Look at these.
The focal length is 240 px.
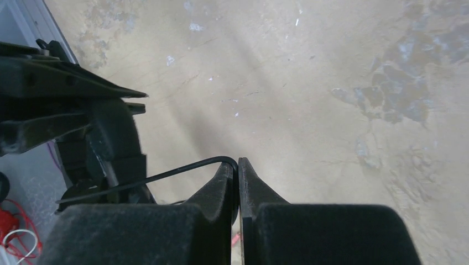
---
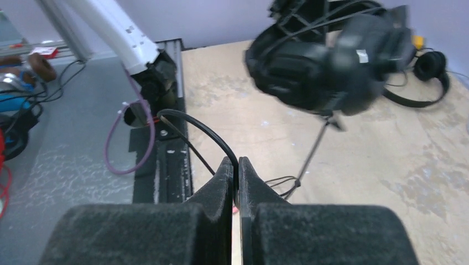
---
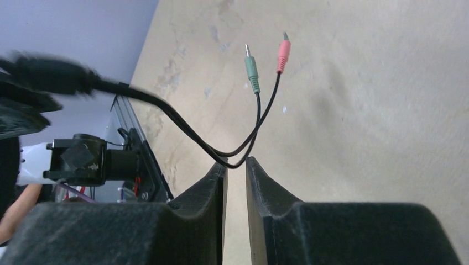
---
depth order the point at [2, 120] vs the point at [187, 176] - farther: point at [187, 176]
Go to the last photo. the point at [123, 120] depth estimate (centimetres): 62.6
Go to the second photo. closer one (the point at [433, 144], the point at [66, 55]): point at [433, 144]
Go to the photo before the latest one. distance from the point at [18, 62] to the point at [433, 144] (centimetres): 104.6
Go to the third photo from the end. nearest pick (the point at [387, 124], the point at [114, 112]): point at [114, 112]
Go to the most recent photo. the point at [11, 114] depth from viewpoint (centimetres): 11.7
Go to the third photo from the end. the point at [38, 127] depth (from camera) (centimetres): 16.0
